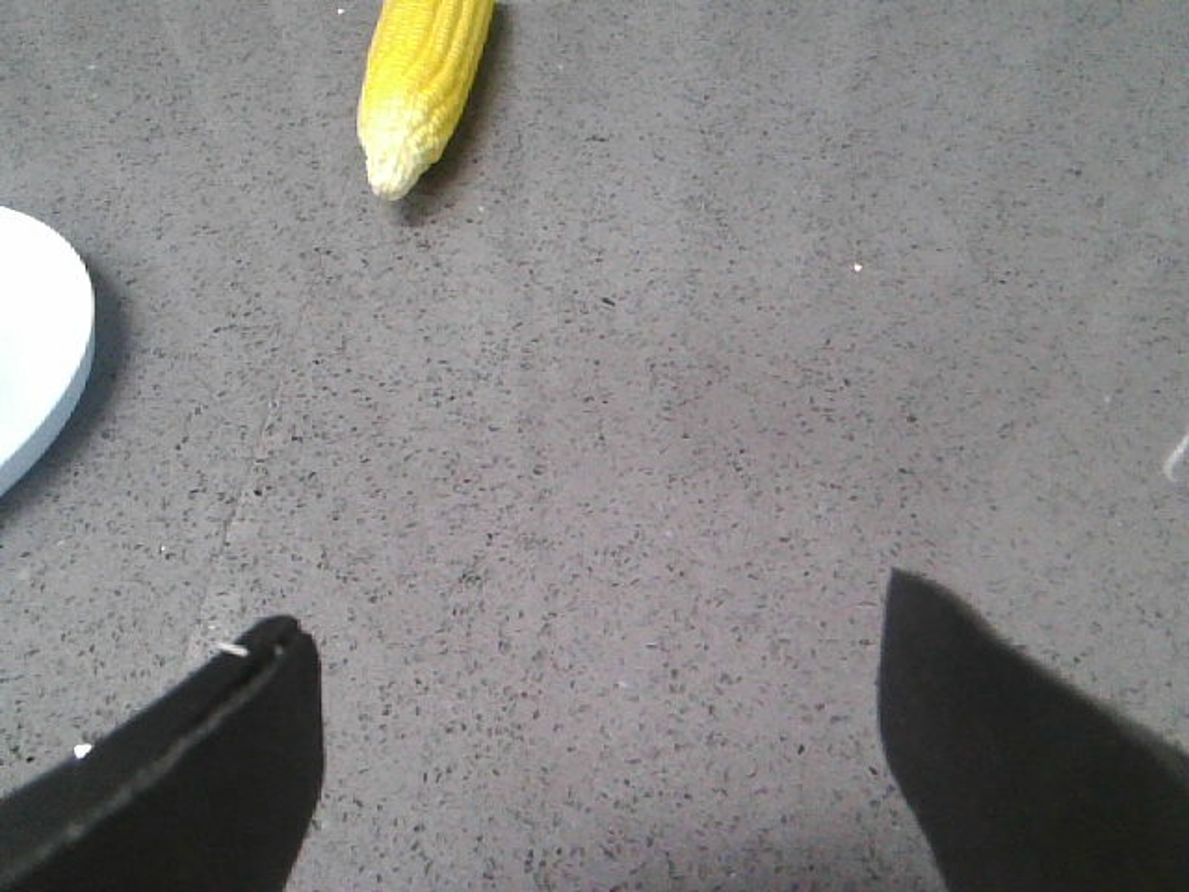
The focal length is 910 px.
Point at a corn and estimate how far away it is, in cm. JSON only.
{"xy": [428, 41], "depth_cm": 41.7}
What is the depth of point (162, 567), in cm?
30.1
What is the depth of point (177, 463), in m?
0.326
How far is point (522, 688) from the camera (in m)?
0.275
